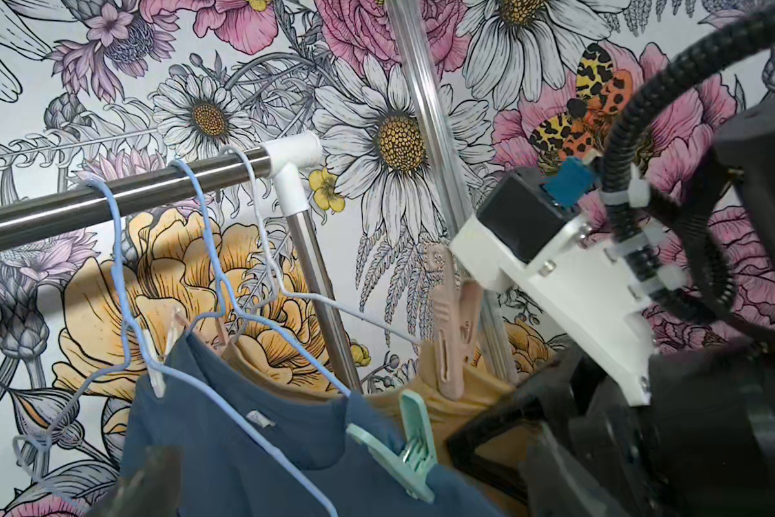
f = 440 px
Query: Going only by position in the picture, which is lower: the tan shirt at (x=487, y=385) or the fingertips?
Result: In the picture, the fingertips appear lower than the tan shirt at (x=487, y=385).
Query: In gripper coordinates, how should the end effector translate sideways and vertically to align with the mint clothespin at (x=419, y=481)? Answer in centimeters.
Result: To line the gripper up with the mint clothespin at (x=419, y=481) in its own frame, it should move 2.9 centimeters right and 10.9 centimeters down.
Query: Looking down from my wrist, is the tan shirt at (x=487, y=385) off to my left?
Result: No
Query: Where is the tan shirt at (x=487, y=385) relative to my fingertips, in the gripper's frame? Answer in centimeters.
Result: The TCP reaches the tan shirt at (x=487, y=385) after a tool-frame translation of 6.5 centimeters right, 8.0 centimeters down and 9.8 centimeters forward.
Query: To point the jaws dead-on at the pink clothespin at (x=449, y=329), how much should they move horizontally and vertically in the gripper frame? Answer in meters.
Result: It's 0.046 meters right and 0.058 meters down in the gripper's frame.
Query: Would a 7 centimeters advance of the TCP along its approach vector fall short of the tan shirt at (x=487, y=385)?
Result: Yes
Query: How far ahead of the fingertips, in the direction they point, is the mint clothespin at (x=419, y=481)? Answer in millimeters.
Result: 70 millimeters more.
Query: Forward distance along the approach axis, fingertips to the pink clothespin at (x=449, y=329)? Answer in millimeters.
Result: 112 millimeters in the pointing direction.
